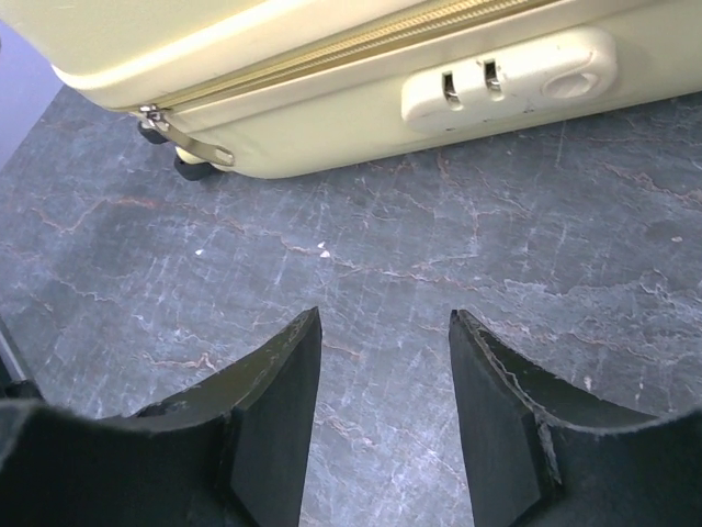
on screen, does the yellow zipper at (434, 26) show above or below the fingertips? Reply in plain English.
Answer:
The yellow zipper at (434, 26) appears above the fingertips in the image.
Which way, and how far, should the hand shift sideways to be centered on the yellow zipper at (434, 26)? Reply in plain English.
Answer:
Should be 17 millimeters right.
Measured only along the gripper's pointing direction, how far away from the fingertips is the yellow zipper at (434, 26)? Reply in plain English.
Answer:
80 millimeters more.
